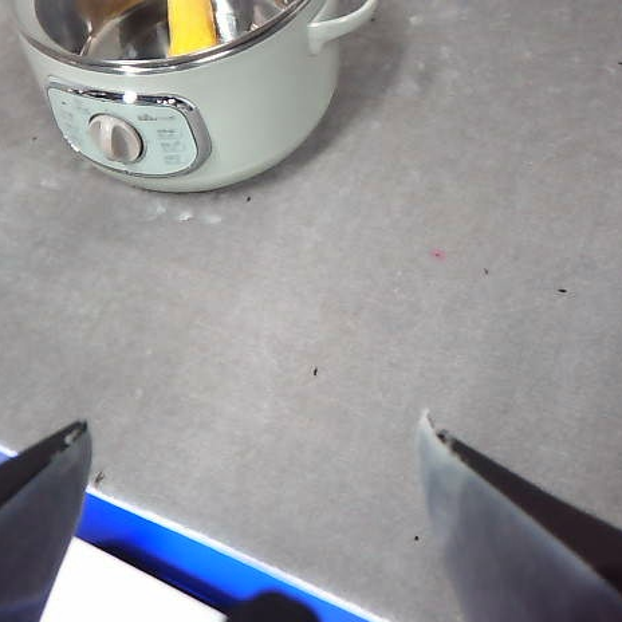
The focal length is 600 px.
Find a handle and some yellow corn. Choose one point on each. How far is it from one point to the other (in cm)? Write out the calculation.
Handle: at (326, 30), depth: about 40.9 cm
Yellow corn: at (201, 34), depth: about 50.0 cm
Difference in the image plane: about 10.2 cm
Depth difference = 50.0 - 40.9 = 9.1 cm
Distance = sqrt(difference in the image plane^2 + depth difference^2) = sqrt(10.2^2 + 9.1^2) = 13.7 cm
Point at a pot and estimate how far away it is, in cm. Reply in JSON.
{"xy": [204, 119], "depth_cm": 41.2}
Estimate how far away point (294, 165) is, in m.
0.507
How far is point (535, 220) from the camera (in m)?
0.457
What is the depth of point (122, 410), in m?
0.420
